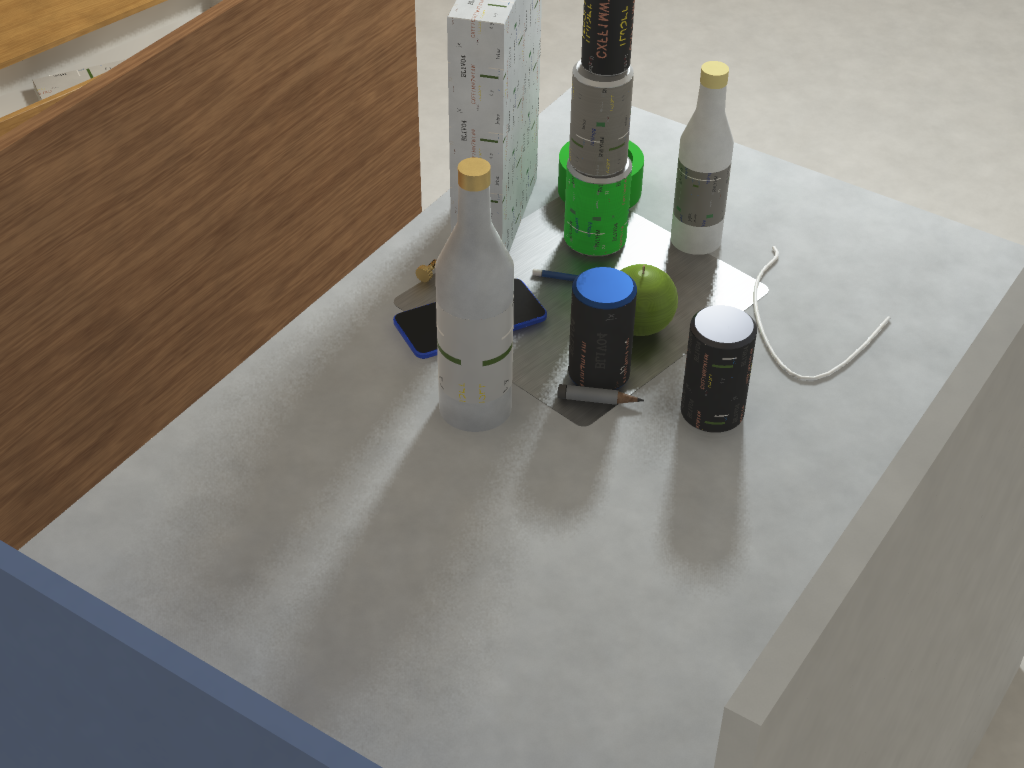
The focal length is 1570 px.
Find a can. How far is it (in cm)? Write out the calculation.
Pixel: (718, 368)
Opposite edges: (710, 431), (726, 305)
Span in the image = √((726 - 710)² + (431 - 305)²) = 127 px
Actual span ≈ 13.2 cm
Depth = focal length × actual span / span in the image = 1570 × 13.2 / 127 = 163.2 cm
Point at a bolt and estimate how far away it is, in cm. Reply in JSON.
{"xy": [425, 271], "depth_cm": 177.5}
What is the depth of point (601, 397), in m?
1.633
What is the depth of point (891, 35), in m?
3.590
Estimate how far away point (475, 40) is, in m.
1.608
